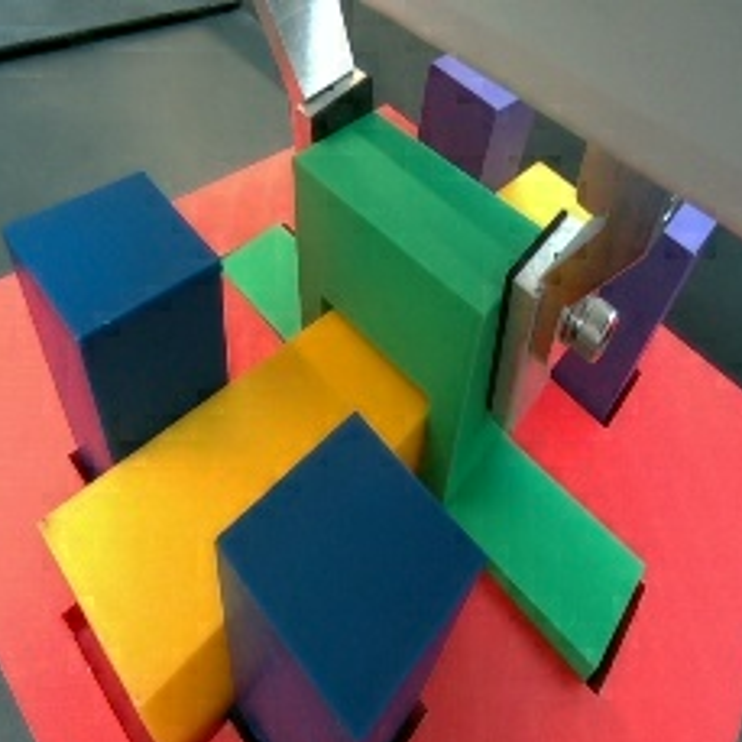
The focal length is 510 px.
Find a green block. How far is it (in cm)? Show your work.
Position in the image: (558, 562)
Opposite edges: (505, 585), (582, 507)
Span in pixels = √((582 − 505)² + (585 − 507)²) = 110 px
Real span ≈ 3.1 cm
Distance from the camera = focal length × real span / span in pixels = 510 × 3.1 / 110 = 14.4 cm
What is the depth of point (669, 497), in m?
0.17
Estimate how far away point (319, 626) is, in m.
0.07
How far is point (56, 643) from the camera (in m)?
0.11
